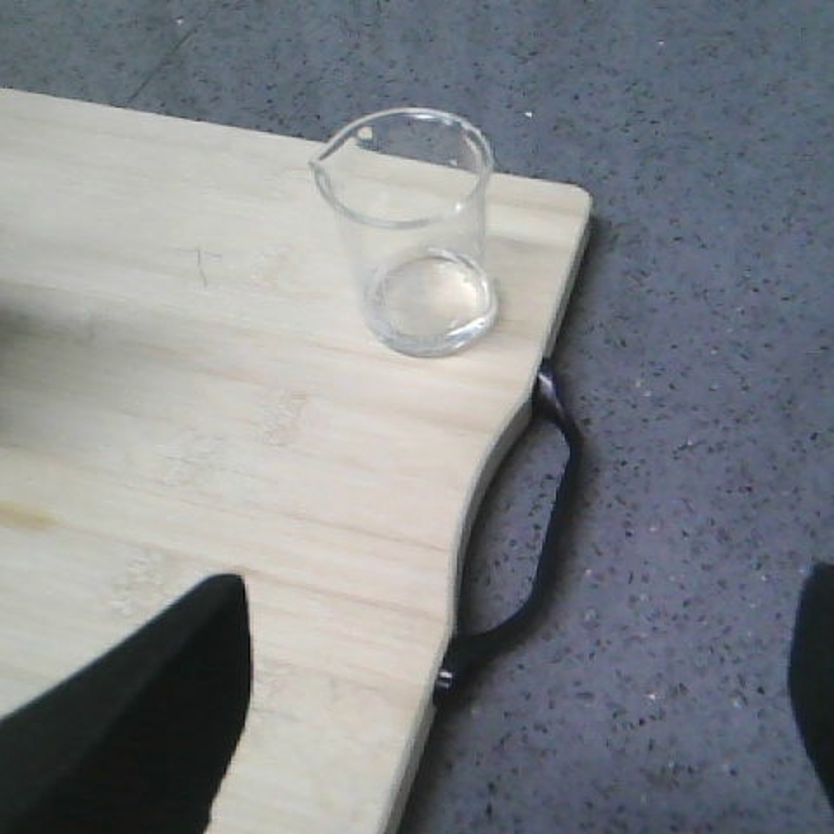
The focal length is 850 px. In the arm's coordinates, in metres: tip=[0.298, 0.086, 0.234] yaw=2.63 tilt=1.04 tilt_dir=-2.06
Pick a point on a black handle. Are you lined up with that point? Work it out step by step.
Black handle: pixel (468, 650)
Spot straight below the gripper: (565, 830)
Offset right in the picture ≈ -0.023 m
Offset up in the picture ≈ 0.040 m
Picture right, in the arm's axes = (cos(yaw), sin(yaw)) = (cos(2.63), sin(2.63)) = (-0.872, 0.490)
Picture up, in the arm's axes = (-sin(yaw), cos(yaw)) = (-0.490, -0.872)
Move = offset right × picture right + offset up × picture up = -0.023 × (-0.872, 0.490) + 0.040 × (-0.490, -0.872) = (0.000, -0.046) m
Goal = tip + move = (0.298, 0.086) + (0.000, -0.046) = (0.298, 0.040) m
Length of the move = √(0.000² + (-0.046)²) = 0.046 m
Lined up (within 0.02 m)? 0.046 ≥ 0.02, so no
